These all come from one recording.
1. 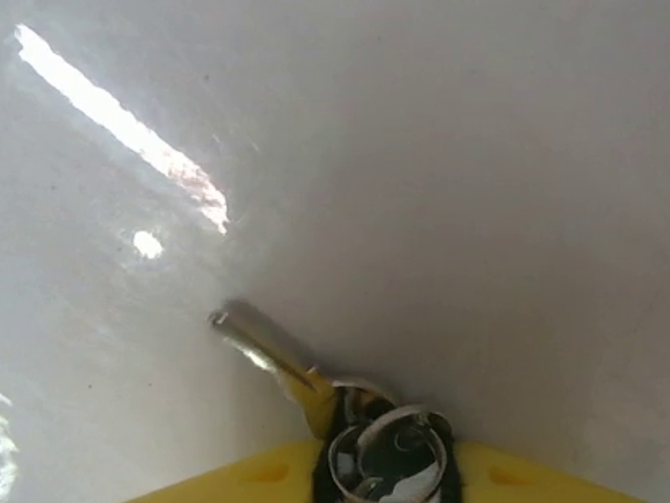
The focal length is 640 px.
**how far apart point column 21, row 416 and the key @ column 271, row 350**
About 0.040 m

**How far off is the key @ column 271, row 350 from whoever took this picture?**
About 0.087 m

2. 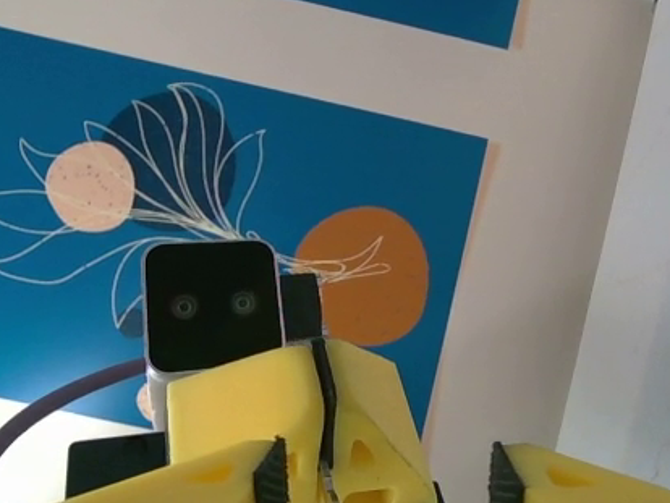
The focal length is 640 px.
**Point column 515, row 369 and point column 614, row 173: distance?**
About 0.257 m

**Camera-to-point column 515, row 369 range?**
About 0.730 m

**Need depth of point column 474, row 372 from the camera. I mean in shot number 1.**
About 0.086 m

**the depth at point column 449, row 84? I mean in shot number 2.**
About 0.730 m

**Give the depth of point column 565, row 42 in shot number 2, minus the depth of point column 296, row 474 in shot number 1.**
0.645 m

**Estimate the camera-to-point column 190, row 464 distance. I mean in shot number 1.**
About 0.097 m

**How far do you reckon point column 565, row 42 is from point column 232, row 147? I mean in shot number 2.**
About 0.408 m

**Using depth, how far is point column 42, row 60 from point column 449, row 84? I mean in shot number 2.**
About 0.466 m

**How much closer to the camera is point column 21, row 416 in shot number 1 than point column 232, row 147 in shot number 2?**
0.643 m

